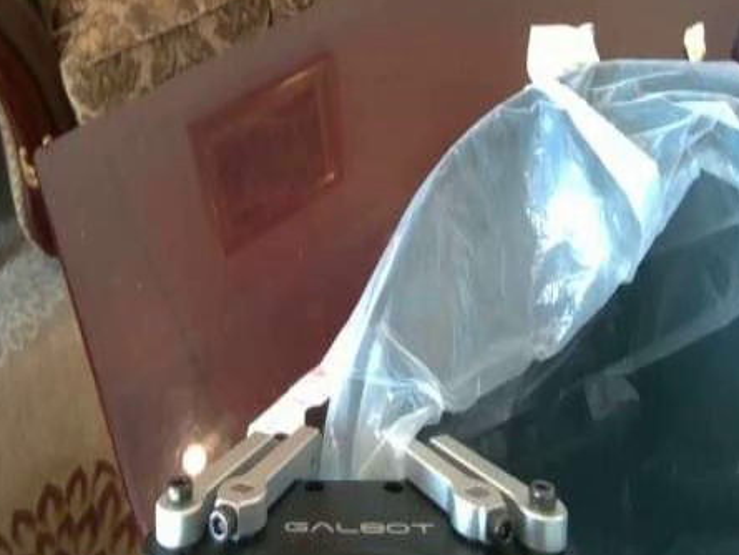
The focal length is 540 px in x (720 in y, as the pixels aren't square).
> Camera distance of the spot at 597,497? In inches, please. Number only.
20.3
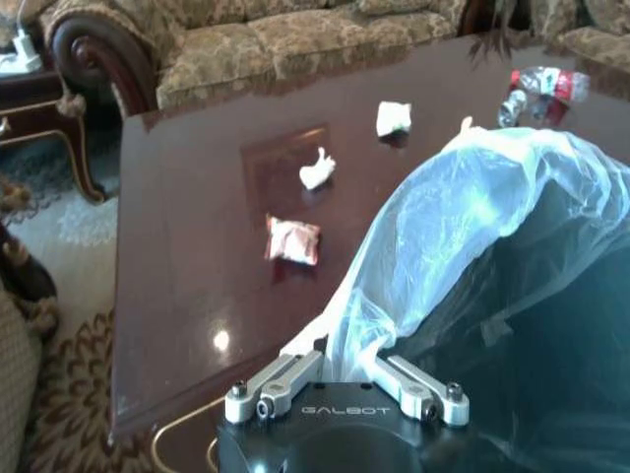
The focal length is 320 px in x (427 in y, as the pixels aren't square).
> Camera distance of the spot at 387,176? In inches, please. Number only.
31.7
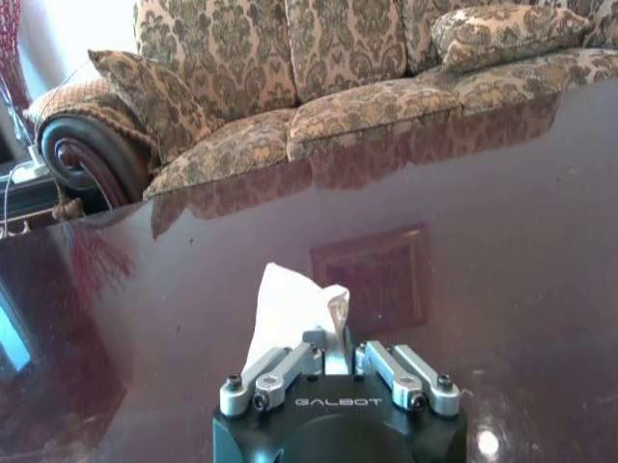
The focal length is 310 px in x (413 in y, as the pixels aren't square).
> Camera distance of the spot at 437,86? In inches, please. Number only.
45.3
